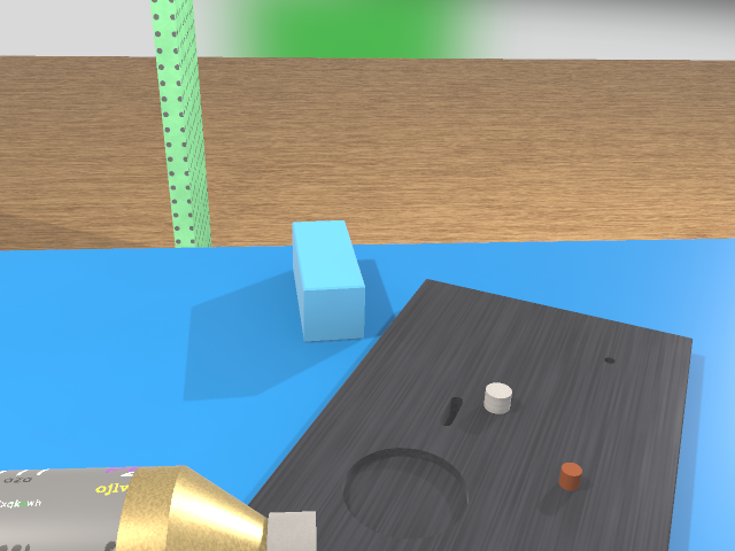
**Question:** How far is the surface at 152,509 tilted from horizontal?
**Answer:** 7°

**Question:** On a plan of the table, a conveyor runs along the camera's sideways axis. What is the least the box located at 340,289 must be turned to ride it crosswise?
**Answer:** 10°

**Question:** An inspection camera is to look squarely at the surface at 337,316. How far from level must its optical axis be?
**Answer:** 0°

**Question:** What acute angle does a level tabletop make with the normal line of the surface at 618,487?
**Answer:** 90°

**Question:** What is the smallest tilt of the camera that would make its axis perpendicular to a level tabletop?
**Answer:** 62°

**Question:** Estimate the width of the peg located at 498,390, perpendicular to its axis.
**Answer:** 1 cm

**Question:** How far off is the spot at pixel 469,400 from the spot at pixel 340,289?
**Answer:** 8 cm

